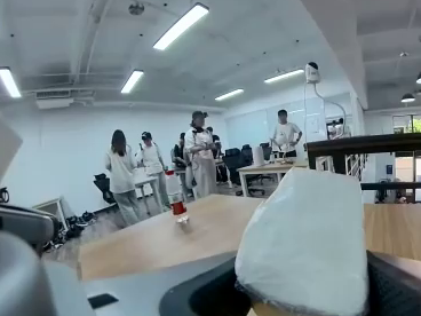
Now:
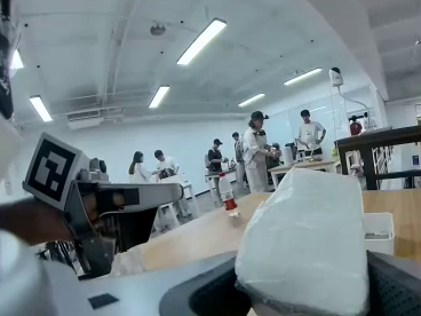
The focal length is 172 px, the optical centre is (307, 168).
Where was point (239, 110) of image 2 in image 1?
[216, 104]
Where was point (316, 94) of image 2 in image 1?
[296, 95]
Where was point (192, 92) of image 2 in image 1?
[168, 80]
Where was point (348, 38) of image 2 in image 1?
[333, 39]
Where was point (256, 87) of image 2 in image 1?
[235, 82]
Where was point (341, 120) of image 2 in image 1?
[319, 124]
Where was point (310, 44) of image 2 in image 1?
[295, 44]
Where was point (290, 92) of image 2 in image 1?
[269, 90]
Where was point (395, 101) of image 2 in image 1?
[373, 110]
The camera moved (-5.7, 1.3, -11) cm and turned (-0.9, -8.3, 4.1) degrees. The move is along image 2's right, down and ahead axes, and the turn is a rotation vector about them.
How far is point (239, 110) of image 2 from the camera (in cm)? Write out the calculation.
Match in image 1: (216, 104)
Lens distortion: too large to triangulate
Estimated depth ≈ 631.1 cm
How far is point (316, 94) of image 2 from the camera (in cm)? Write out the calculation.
Match in image 1: (296, 95)
Lens distortion: small
Without the rotation = (296, 95) rotated by (0.9, 8.3, -4.1) degrees = (316, 92)
Parallax in y = 92 - 94 = -2 px, too small to triangulate
Estimated depth ≈ 529.2 cm
